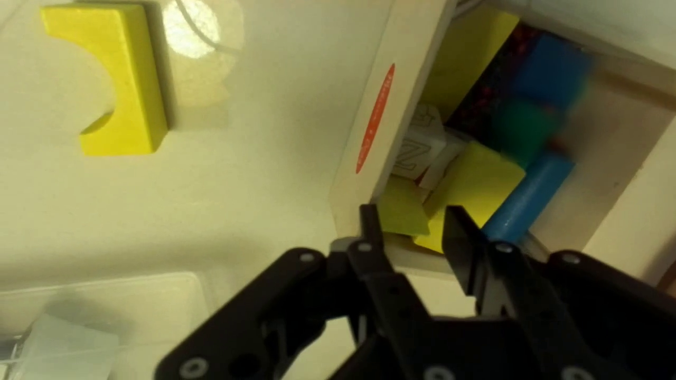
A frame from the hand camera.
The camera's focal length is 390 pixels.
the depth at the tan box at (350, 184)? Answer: 19.6 centimetres
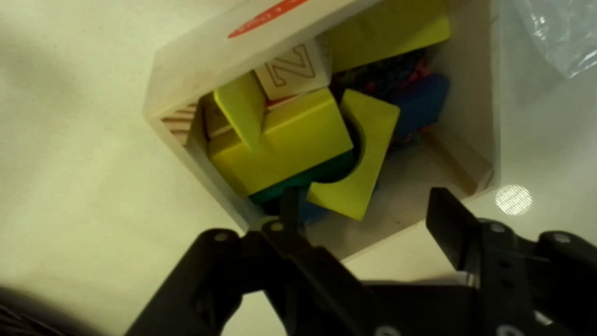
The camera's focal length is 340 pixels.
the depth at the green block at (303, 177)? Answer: 17.2 centimetres
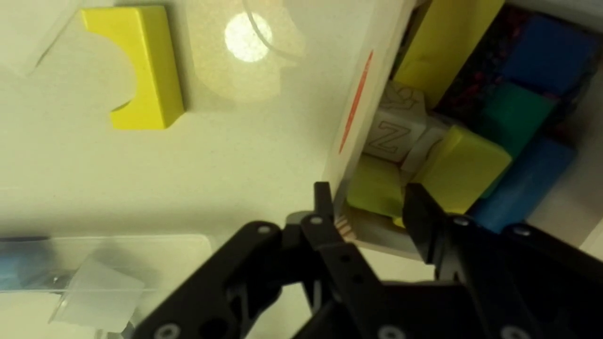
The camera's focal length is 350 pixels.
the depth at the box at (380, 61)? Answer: 13.5 centimetres
